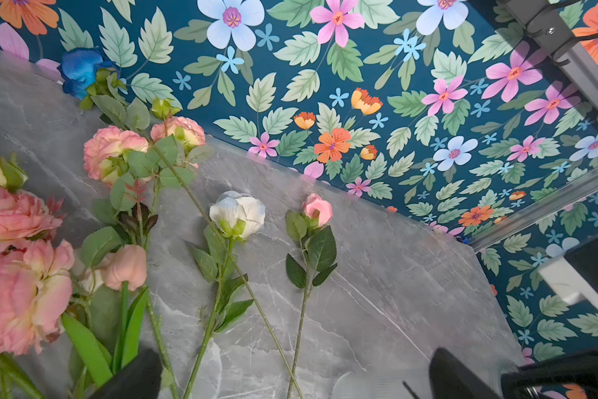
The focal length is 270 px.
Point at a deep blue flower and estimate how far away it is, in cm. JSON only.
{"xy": [82, 60], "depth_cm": 34.5}
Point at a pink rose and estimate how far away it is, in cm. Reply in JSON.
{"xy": [24, 284], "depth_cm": 19.1}
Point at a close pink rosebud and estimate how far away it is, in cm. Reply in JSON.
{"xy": [125, 269], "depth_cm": 25.3}
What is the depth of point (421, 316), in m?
0.529
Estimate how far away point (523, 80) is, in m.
0.464
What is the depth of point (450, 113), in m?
0.503
